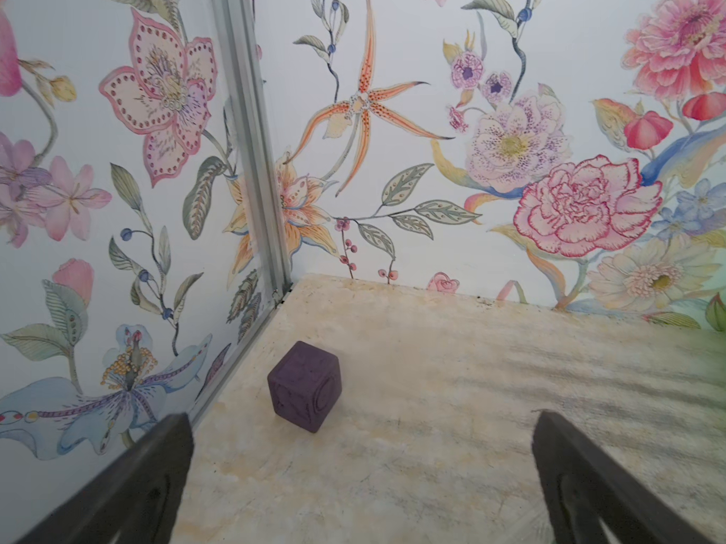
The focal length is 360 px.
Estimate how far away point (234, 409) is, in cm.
39.8
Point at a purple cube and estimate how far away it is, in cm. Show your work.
Pixel: (303, 379)
Edges: (275, 365), (334, 402)
Apparent span = √((334 - 275)² + (402 - 365)²) = 70 px
True span ≈ 7.4 cm
Distance = focal length × true span / apparent span = 360 × 7.4 / 70 = 38.1 cm
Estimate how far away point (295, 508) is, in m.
0.312
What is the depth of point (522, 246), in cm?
49.2
